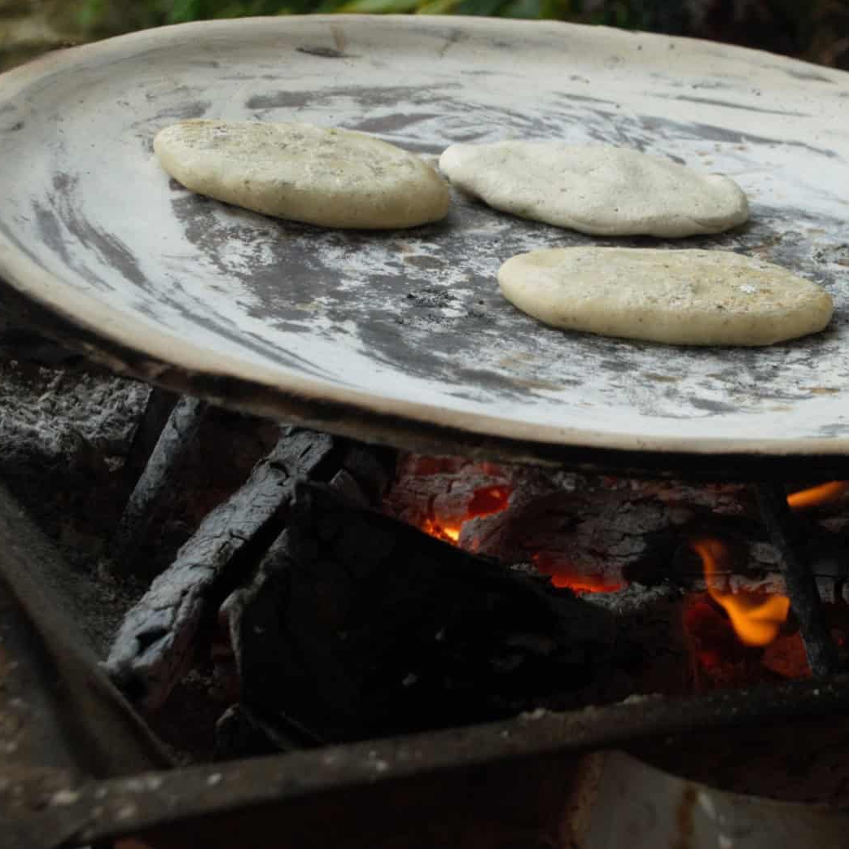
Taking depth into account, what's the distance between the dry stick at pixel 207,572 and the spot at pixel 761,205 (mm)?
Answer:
328 millimeters
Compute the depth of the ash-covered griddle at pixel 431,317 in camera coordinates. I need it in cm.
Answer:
83.6 centimeters
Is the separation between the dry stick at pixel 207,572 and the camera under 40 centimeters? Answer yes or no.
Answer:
no
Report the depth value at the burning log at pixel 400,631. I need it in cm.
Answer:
78.9 centimeters
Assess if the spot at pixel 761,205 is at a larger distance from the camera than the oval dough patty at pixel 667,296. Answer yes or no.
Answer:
yes
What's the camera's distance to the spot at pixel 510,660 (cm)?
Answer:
81.2 centimeters
